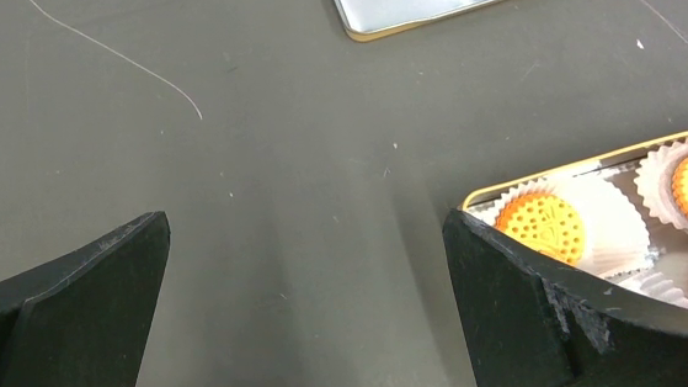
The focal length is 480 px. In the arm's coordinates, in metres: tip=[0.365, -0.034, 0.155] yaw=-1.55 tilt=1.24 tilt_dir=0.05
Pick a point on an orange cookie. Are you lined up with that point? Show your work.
Orange cookie: at (538, 219)
Going straight down, the gripper lands at: (328, 280)
Error right in the image: about 0.112 m
Error up in the image: about 0.026 m
Image right, in the arm's axes = (cos(yaw), sin(yaw)) = (cos(-1.55), sin(-1.55)) = (0.021, -1.000)
Image up, in the arm's axes = (-sin(yaw), cos(yaw)) = (1.000, 0.021)
Move = error right * image right + error up * image up = 0.112 * (0.021, -1.000) + 0.026 * (1.000, 0.021) = (0.028, -0.111) m
Target = tip + move = (0.365, -0.034) + (0.028, -0.111) = (0.393, -0.145) m
Length of the move = sqrt(0.028^2 + (-0.111)^2) = 0.114 m
Lined up (within 0.02 m)? 0.114 >= 0.02, so no
